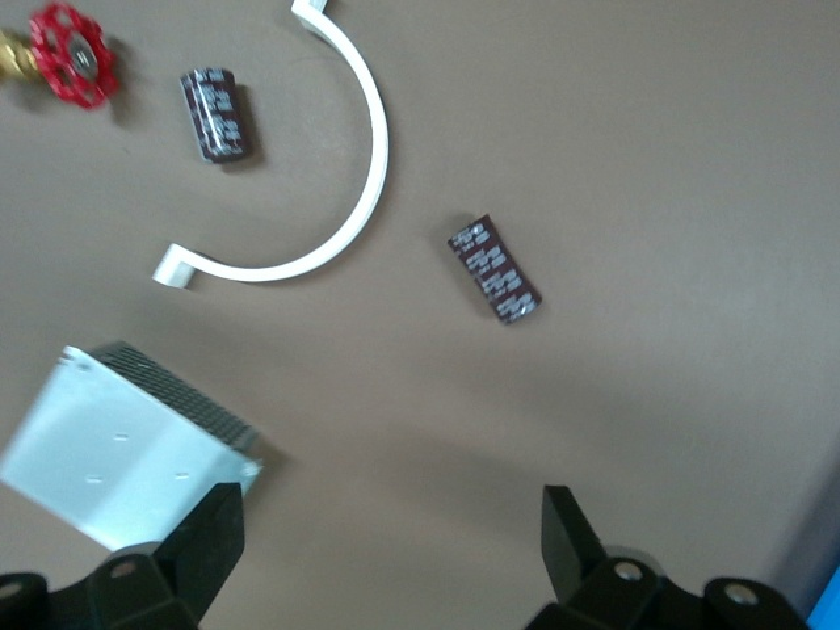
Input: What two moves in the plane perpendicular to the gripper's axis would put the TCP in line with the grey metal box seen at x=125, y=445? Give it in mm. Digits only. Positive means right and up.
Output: (-167, -24)
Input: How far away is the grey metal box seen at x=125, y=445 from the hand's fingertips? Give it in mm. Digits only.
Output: 215
